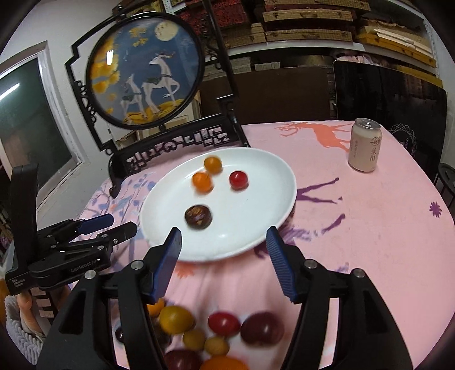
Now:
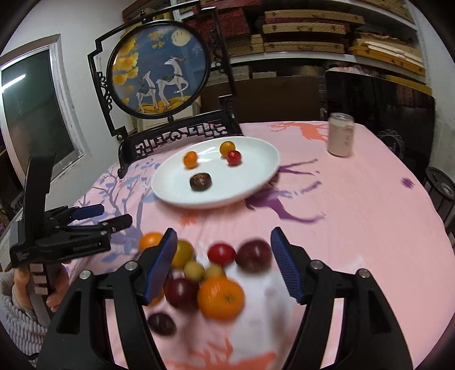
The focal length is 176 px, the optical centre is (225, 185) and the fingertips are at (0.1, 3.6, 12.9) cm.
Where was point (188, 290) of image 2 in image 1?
[189, 362]
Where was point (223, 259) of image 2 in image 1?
[227, 331]
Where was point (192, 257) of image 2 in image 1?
[191, 324]
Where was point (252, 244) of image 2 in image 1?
[260, 319]
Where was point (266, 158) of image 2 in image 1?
[279, 181]
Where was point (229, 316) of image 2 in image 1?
out of view
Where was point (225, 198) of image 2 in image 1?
[228, 246]
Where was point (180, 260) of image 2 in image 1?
[177, 329]
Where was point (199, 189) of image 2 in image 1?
[196, 228]
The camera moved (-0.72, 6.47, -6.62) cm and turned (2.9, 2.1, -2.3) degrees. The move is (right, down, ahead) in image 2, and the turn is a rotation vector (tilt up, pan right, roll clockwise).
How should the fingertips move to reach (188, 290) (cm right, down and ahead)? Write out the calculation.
Same point in image 1: (189, 362)
Lens distortion: too large to triangulate
Depth ~ 14.4 cm
Right of the camera ~ -3.5 cm
Down from the camera ~ 10.0 cm
From the fingertips = (right, down, depth) - fingertips = (-3.5, 10.0, 14.4) - (0.1, 3.6, 12.9) = (-3.6, 6.4, 1.5) cm
Between the fingers? no
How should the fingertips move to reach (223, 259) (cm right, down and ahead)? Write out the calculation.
Same point in image 1: (227, 331)
Lens distortion: too large to triangulate
Depth ~ 18.1 cm
Right of the camera ~ -0.2 cm
Down from the camera ~ 8.1 cm
From the fingertips = (right, down, depth) - fingertips = (-0.2, 8.1, 18.1) - (0.1, 3.6, 12.9) = (-0.3, 4.5, 5.2) cm
Between the fingers? no
